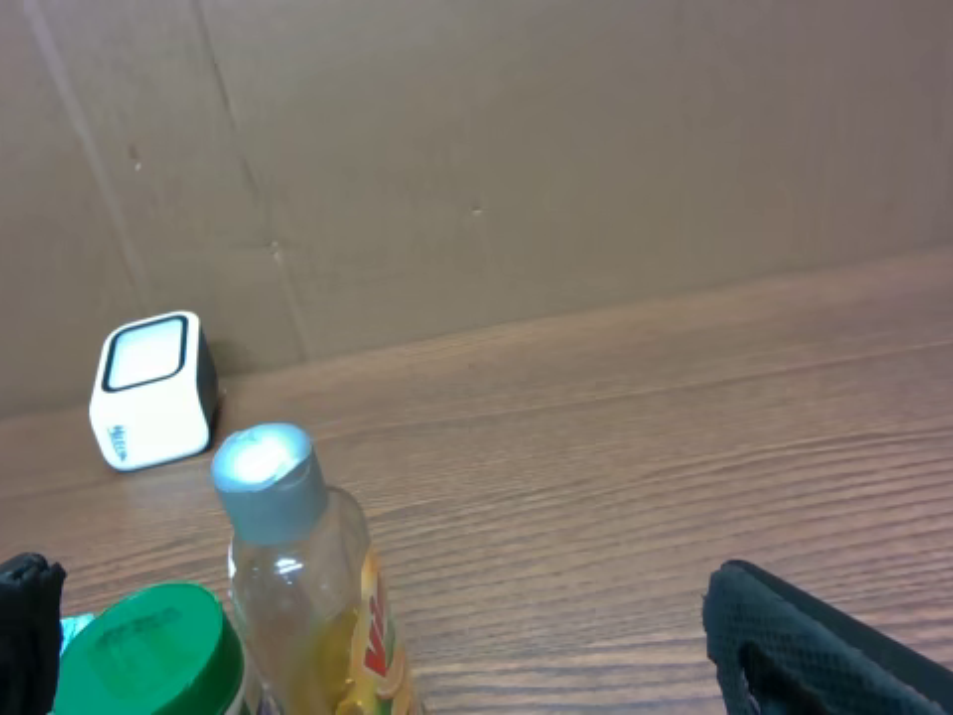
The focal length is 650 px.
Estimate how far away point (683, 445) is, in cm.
40.5
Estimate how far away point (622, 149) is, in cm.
55.3
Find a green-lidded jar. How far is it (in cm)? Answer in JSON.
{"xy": [149, 646], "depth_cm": 24.0}
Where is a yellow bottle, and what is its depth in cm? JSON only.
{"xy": [302, 578], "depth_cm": 19.2}
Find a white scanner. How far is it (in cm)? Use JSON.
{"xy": [149, 390], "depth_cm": 52.0}
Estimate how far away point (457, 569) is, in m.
0.35
